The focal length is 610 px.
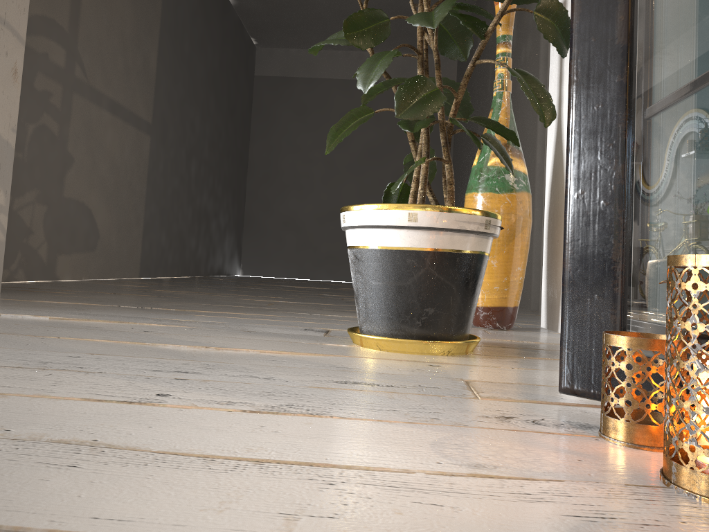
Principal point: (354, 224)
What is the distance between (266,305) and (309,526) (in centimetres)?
210

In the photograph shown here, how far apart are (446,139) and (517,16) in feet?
10.3

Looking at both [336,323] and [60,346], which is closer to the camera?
[60,346]

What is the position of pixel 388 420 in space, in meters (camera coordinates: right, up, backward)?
(0.04, -0.21, -0.66)

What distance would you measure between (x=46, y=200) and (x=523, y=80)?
2884 mm

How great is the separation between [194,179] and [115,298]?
3568 mm

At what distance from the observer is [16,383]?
2.42 ft

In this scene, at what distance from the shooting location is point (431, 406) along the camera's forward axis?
740mm

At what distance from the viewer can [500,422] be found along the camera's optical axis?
2.25ft

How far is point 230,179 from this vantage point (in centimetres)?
710

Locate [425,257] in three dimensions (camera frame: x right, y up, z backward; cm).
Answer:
(14, -7, -121)

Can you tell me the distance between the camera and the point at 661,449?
60cm

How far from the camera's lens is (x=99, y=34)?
3783 millimetres

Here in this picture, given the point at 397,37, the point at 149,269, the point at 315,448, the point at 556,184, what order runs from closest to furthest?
the point at 315,448
the point at 556,184
the point at 149,269
the point at 397,37

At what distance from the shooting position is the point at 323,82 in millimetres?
7989

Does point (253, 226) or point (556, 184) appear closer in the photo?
point (556, 184)

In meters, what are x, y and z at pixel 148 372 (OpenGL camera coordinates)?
(-0.29, -0.21, -0.87)

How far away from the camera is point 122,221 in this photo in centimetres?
426

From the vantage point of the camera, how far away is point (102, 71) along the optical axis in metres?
3.84

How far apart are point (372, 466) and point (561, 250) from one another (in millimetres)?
1562

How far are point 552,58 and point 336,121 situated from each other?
5.90 metres

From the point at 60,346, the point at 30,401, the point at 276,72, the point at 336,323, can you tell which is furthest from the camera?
the point at 276,72

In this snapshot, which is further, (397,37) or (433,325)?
(397,37)
